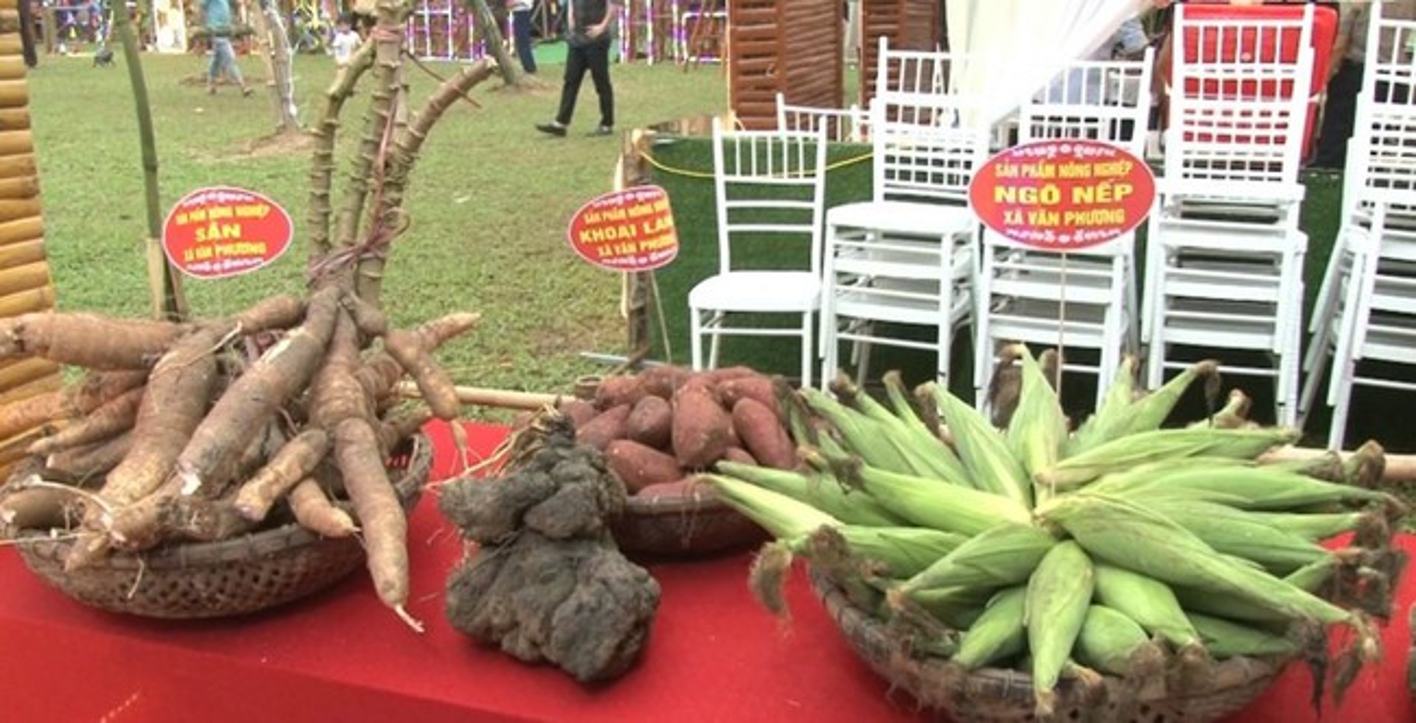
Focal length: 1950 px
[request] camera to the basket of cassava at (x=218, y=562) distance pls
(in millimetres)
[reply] About 2011 mm
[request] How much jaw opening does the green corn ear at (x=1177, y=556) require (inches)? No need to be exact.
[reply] About 2 in
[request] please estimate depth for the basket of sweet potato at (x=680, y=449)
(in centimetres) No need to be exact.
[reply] About 215 cm
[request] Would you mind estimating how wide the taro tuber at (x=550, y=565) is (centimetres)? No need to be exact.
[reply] About 18 cm
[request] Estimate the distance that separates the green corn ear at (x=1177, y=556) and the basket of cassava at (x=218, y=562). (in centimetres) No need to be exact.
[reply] About 96 cm
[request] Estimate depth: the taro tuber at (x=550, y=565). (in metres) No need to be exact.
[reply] About 1.96 m
